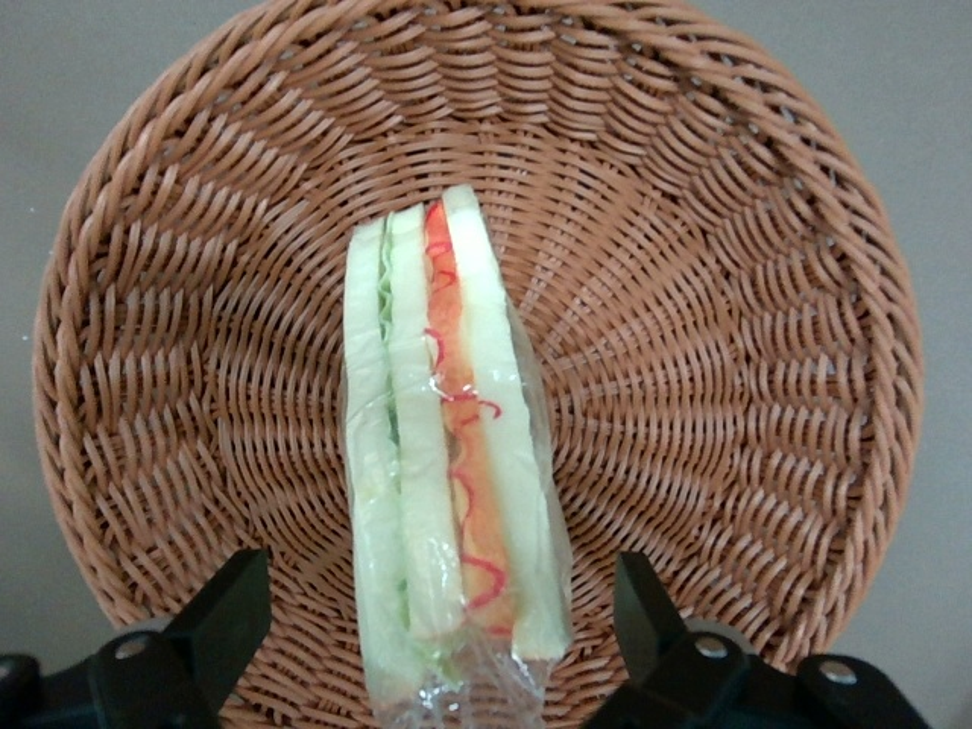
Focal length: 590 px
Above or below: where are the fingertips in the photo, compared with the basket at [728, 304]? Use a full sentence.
The fingertips appear below the basket at [728, 304] in the photo.
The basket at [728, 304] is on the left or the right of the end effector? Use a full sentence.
To line up with the basket at [728, 304], the gripper must shift right.
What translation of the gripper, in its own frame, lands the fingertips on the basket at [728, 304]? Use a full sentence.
Using the gripper's own axes, the move from the fingertips to the basket at [728, 304] is 0.105 meters to the right, 0.067 meters up and 0.077 meters forward.
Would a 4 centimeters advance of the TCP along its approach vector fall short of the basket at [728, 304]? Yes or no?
yes
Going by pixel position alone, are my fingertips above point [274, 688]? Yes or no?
Yes.
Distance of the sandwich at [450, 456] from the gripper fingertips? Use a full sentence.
The gap from the gripper tips to the sandwich at [450, 456] is around 0.037 meters.
